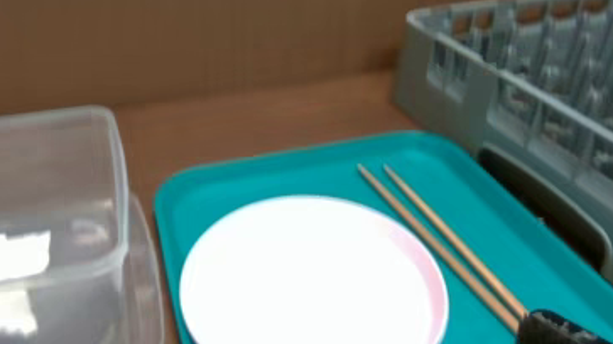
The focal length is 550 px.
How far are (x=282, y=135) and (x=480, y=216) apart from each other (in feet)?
0.714

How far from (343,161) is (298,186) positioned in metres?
0.061

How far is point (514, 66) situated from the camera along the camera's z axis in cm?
70.8

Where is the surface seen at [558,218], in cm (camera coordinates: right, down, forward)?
(20.8, 3.8, 48.0)

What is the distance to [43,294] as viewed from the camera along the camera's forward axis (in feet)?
0.934

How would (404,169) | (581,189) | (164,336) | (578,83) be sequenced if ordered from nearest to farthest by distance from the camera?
1. (164,336)
2. (581,189)
3. (404,169)
4. (578,83)

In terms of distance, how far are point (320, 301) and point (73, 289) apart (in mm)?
180

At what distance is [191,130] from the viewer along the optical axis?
59.9 centimetres

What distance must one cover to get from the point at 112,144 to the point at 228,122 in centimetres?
23.6

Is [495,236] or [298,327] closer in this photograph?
[298,327]

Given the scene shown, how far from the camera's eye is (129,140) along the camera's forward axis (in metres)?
0.574

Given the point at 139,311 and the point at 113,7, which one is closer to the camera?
the point at 139,311

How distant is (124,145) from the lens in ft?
1.860

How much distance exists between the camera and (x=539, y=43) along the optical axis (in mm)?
690

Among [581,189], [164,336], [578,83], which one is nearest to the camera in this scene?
[164,336]

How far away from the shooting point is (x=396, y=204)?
1.630ft

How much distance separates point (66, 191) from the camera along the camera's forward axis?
447mm

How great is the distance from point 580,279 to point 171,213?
32.8 cm

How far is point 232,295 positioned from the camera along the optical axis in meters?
0.401

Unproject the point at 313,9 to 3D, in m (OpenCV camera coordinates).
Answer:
(0.007, -0.195, 0.651)

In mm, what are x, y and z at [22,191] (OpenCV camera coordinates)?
(-234, 16, 434)

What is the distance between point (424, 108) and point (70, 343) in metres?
0.436

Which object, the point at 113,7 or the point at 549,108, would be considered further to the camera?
the point at 113,7
